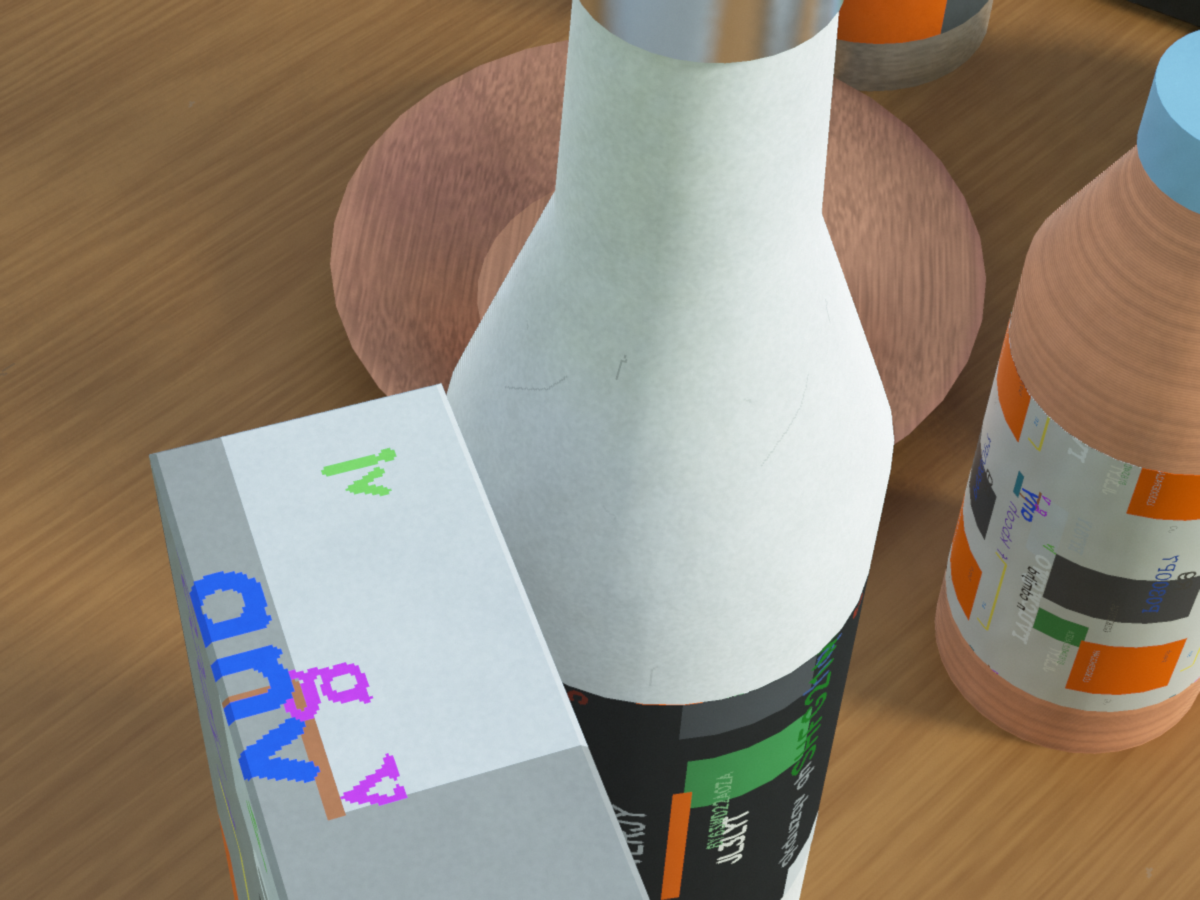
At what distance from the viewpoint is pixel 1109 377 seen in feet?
1.18

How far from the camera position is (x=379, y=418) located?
263 mm

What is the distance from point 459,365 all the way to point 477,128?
22.2 centimetres

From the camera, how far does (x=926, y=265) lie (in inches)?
19.48

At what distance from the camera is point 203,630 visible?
0.24m

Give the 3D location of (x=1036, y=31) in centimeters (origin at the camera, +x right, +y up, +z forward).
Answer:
(10.8, 10.4, 56.6)

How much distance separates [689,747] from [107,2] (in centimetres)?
32.0

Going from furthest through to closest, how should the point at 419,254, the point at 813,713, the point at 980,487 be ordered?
the point at 419,254
the point at 980,487
the point at 813,713

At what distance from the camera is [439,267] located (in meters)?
0.50

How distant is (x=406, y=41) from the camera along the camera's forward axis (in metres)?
0.56

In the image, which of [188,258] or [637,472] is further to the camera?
[188,258]

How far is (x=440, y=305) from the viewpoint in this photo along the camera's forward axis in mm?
490

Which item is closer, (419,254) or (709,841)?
(709,841)

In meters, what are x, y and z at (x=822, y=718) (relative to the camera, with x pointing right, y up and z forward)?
(0.032, -0.039, 0.329)

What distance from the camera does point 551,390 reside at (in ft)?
0.91

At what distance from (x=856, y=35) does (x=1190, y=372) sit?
20.4 centimetres

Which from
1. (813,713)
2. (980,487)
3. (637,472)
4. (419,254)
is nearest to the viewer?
(637,472)

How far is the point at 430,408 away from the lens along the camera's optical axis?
264 mm

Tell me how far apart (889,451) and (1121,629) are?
120 millimetres

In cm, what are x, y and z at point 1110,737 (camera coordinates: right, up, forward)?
(9.6, -5.4, 43.1)

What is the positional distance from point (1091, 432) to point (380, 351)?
16.1cm

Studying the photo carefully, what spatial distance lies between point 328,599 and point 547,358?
0.05m

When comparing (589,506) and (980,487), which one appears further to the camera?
(980,487)
